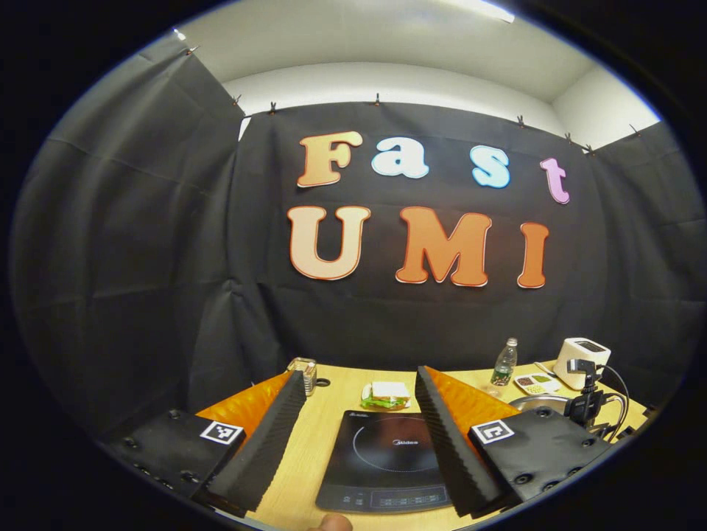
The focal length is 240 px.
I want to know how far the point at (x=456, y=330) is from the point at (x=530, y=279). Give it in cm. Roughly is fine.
Straight line: 42 centimeters.
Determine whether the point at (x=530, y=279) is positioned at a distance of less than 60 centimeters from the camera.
no
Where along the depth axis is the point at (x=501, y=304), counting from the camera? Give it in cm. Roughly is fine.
Maybe 80 centimeters.
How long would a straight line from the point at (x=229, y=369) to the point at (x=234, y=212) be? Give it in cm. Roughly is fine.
Close to 75 centimeters.
